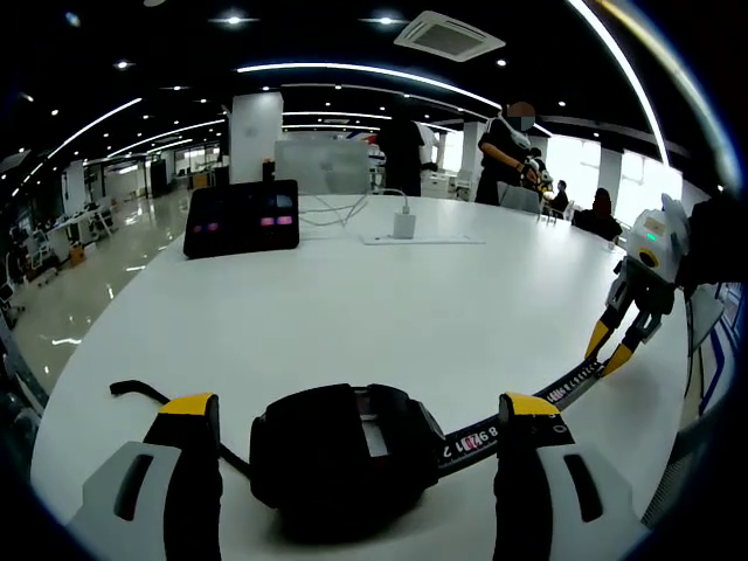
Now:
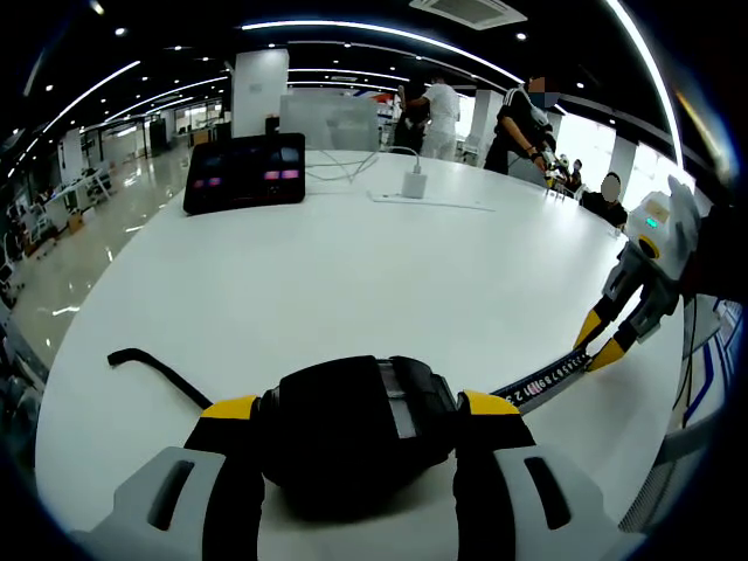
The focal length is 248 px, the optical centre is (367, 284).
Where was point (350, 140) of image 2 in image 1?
[343, 183]
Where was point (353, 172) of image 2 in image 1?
[345, 216]
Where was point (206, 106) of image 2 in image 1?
[204, 149]
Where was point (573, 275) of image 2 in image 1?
[567, 296]
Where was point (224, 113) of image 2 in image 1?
[222, 157]
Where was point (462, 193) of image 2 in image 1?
[452, 229]
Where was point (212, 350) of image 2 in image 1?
[210, 386]
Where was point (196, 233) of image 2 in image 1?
[195, 275]
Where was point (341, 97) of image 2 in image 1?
[334, 140]
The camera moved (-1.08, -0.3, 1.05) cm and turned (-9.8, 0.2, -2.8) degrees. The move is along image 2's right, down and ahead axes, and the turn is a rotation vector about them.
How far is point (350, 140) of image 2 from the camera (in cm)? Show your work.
Same point in image 1: (343, 183)
Lens distortion: too large to triangulate
Estimated depth ≈ 95.1 cm
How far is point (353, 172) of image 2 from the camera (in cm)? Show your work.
Same point in image 1: (345, 216)
Lens distortion: too large to triangulate
Estimated depth ≈ 61.4 cm
